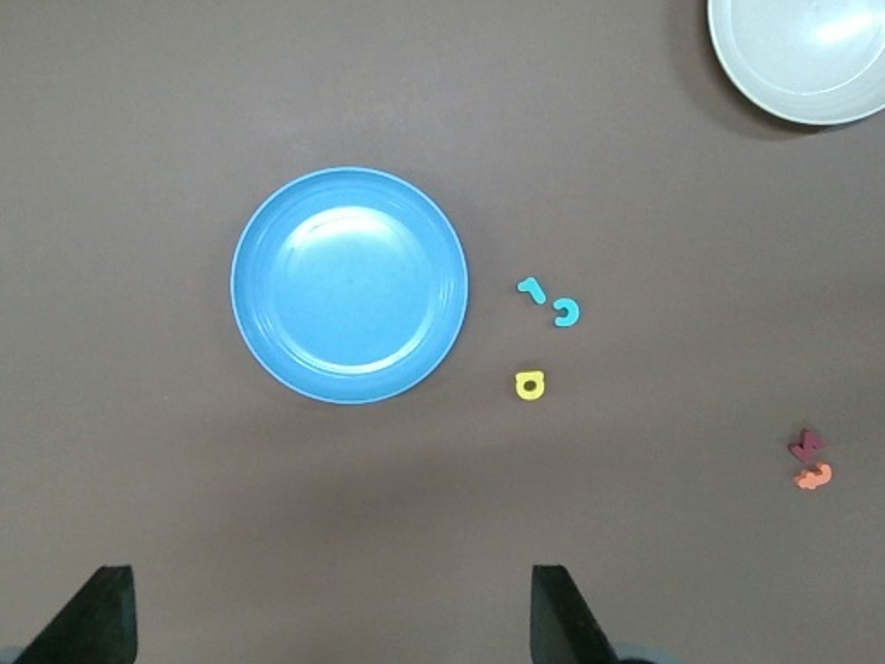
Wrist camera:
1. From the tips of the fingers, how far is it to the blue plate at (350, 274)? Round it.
The gap is 42 cm.
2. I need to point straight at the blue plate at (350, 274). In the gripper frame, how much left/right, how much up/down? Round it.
The gripper should go 1 cm left and 7 cm up.
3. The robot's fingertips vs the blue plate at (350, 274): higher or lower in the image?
The robot's fingertips are lower in the image.
